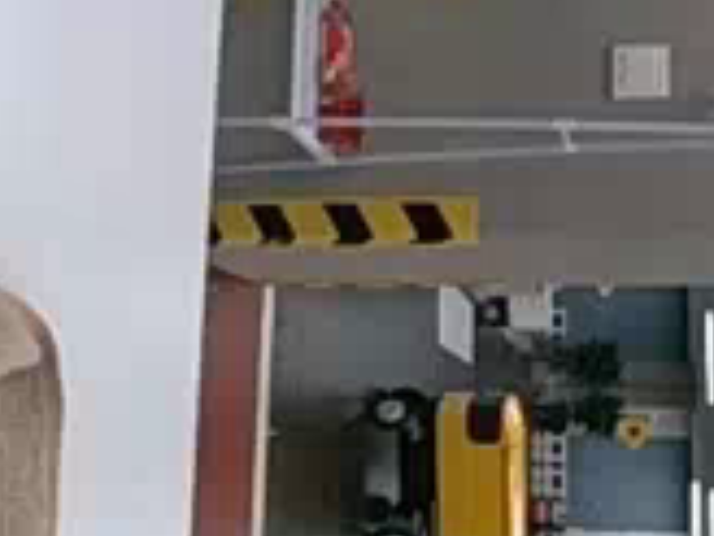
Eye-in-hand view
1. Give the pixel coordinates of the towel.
not in frame
2. Tell me the distance from the viewpoint to the surface at (x=102, y=50).
0.49 m
3. Please report the distance between the lens and the surface at (x=71, y=268).
0.46 m
4. How far is the surface at (x=611, y=254) located from the yellow vehicle seen at (x=481, y=481)?
2.36 m
